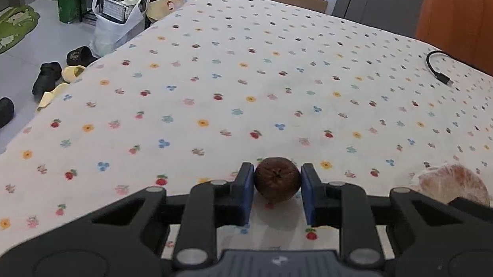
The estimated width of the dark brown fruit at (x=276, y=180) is 0.023 m.
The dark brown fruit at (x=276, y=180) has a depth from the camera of 0.135 m.
